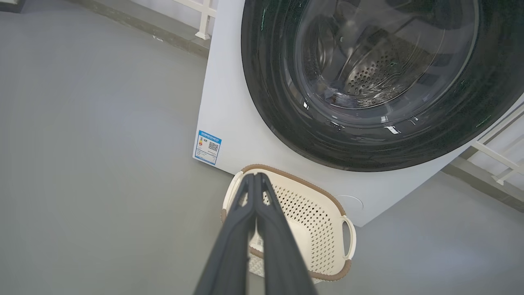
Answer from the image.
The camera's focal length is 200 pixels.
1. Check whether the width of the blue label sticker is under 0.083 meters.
Yes
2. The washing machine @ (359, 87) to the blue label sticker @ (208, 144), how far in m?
Approximately 0.388 meters
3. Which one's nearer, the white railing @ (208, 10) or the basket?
The basket
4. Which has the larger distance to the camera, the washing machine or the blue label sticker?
The blue label sticker
